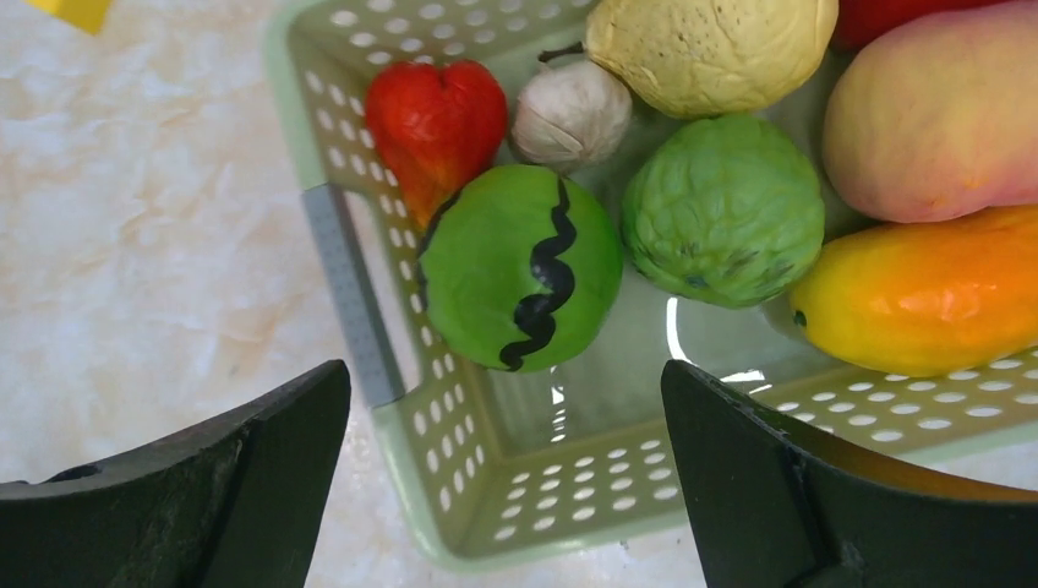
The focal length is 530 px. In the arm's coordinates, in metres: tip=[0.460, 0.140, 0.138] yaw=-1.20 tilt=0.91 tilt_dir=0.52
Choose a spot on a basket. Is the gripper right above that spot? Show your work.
Basket: at (528, 456)
Spot straight below the gripper: (528, 358)
Gap right in the image ≈ -0.010 m
Gap up in the image ≈ -0.053 m
Image right, in the arm's axes = (cos(yaw), sin(yaw)) = (cos(-1.20), sin(-1.20)) = (0.362, -0.932)
Image up, in the arm's axes = (-sin(yaw), cos(yaw)) = (0.932, 0.362)
Move = gap right × image right + gap up × image up = -0.010 × (0.362, -0.932) + (-0.053) × (0.932, 0.362) = (-0.053, -0.010) m
Goal = tip + move = (0.460, 0.140) + (-0.053, -0.010) = (0.407, 0.130) m
Distance to move = √((-0.053)² + (-0.010)²) = 0.054 m
Lined up (within 0.02 m)? 0.054 ≥ 0.02, so no
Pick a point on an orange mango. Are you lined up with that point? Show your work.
Orange mango: at (913, 300)
Spot straight below the gripper: (528, 358)
Gap right in the image ≈ 0.135 m
Gap up in the image ≈ 0.022 m
Image right, in the arm's axes = (cos(yaw), sin(yaw)) = (cos(-1.20), sin(-1.20)) = (0.362, -0.932)
Image up, in the arm's axes = (-sin(yaw), cos(yaw)) = (0.932, 0.362)
Move = gap right × image right + gap up × image up = 0.135 × (0.362, -0.932) + 0.022 × (0.932, 0.362) = (0.069, -0.118) m
Goal = tip + move = (0.460, 0.140) + (0.069, -0.118) = (0.529, 0.022) m
Distance to move = √(0.069² + (-0.118)²) = 0.137 m
Lined up (within 0.02 m)? 0.137 ≥ 0.02, so no
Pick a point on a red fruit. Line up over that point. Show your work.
Red fruit: at (437, 109)
Spot straight below the gripper: (528, 358)
Gap right in the image ≈ -0.036 m
Gap up in the image ≈ 0.095 m
Image right, in the arm's axes = (cos(yaw), sin(yaw)) = (cos(-1.20), sin(-1.20)) = (0.362, -0.932)
Image up, in the arm's axes = (-sin(yaw), cos(yaw)) = (0.932, 0.362)
Move = gap right × image right + gap up × image up = -0.036 × (0.362, -0.932) + 0.095 × (0.932, 0.362) = (0.076, 0.068) m
Goal = tip + move = (0.460, 0.140) + (0.076, 0.068) = (0.536, 0.208) m
Distance to move = √(0.076² + 0.068²) = 0.102 m
Lined up before the move (within 0.02 m)? 0.102 ≥ 0.02, so no
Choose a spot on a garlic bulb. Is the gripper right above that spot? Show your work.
Garlic bulb: at (574, 101)
Spot straight below the gripper: (528, 358)
Gap right in the image ≈ 0.016 m
Gap up in the image ≈ 0.099 m
Image right, in the arm's axes = (cos(yaw), sin(yaw)) = (cos(-1.20), sin(-1.20)) = (0.362, -0.932)
Image up, in the arm's axes = (-sin(yaw), cos(yaw)) = (0.932, 0.362)
Move = gap right × image right + gap up × image up = 0.016 × (0.362, -0.932) + 0.099 × (0.932, 0.362) = (0.098, 0.021) m
Goal = tip + move = (0.460, 0.140) + (0.098, 0.021) = (0.558, 0.161) m
Distance to move = √(0.098² + 0.021²) = 0.100 m
Lined up (within 0.02 m)? 0.100 ≥ 0.02, so no
